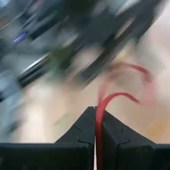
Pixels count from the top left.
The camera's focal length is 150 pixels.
Q1. Is the spot at pixel (50,112) out past 80 centimeters from the camera? Answer yes or no.
A1. No.

Q2. Could you work out the distance between the spot at pixel (162,30) and the spot at pixel (50,112) in cm?
A2. Approx. 40.4 centimeters.

Q3. Of the spot at pixel (101,97) and the spot at pixel (102,75), which is a longer way from the camera?
A3. The spot at pixel (102,75).

Q4. Give me the depth of the spot at pixel (72,72). I need it in cm.
A4. Approx. 53.9 centimeters.

Q5. is the spot at pixel (162,30) more distant from the lens than the spot at pixel (106,45)
Answer yes or no.
A5. Yes.

Q6. depth from camera for the spot at pixel (84,72)
I need it in cm.
A6. Approx. 28.4 centimeters.

